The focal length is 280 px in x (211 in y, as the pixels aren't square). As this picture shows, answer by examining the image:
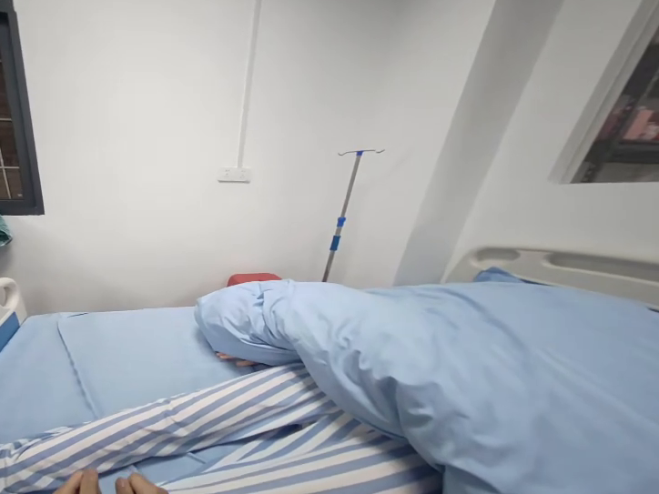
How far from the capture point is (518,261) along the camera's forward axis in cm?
184.6

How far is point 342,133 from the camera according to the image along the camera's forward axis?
153.1 cm

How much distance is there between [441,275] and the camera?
81.05 inches

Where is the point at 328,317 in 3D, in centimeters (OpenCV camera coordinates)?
(0.0, 18.7, 63.4)

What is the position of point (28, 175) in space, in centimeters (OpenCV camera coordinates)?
(-126.0, -47.2, 87.1)

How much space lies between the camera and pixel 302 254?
1.913 m

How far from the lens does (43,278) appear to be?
112.7 centimetres

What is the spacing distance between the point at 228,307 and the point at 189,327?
281 mm

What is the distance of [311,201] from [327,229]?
23.1 cm

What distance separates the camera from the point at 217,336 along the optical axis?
0.756 metres

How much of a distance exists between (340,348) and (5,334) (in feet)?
3.154

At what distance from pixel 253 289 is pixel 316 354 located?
0.321 metres

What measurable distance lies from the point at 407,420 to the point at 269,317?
1.075 feet

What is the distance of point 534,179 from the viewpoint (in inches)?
72.28

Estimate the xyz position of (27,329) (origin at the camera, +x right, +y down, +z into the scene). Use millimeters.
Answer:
(-943, 376, 615)

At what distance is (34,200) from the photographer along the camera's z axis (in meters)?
0.927

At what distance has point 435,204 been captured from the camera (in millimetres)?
1773
